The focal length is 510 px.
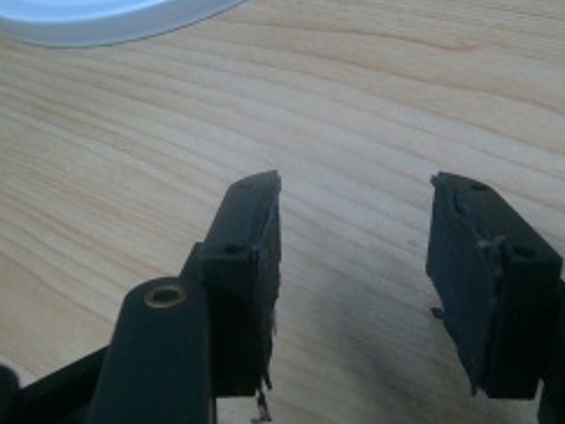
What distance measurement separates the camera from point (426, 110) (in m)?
0.14

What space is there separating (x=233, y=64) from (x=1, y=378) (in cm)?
13.5

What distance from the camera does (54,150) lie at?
17.4 cm

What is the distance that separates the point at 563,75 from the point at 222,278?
11.9cm

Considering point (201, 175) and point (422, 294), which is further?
point (201, 175)

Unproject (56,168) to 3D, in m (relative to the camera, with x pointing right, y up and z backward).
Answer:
(-0.074, 0.014, -0.169)

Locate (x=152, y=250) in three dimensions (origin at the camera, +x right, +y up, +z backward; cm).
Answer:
(-3.6, -1.1, -14.3)

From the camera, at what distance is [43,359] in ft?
0.44

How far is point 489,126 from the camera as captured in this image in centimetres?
13.6

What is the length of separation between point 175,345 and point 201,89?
125mm

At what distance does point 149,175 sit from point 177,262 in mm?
34

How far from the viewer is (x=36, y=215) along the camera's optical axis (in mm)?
161

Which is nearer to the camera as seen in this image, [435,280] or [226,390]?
[226,390]

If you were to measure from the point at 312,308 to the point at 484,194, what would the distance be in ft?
0.18

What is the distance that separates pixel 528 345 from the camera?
0.234 ft

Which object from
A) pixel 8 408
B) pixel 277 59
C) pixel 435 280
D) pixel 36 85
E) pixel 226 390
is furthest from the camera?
pixel 36 85

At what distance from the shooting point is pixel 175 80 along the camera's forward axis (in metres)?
0.18

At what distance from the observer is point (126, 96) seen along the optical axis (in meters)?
0.18

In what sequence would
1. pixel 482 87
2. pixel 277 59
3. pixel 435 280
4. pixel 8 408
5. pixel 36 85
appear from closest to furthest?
pixel 8 408 → pixel 435 280 → pixel 482 87 → pixel 277 59 → pixel 36 85

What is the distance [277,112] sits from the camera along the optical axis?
0.516ft

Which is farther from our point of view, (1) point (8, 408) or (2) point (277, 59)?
(2) point (277, 59)

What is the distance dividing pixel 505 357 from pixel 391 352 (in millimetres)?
42

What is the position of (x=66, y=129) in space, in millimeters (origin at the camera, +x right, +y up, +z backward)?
(-75, 29, -178)
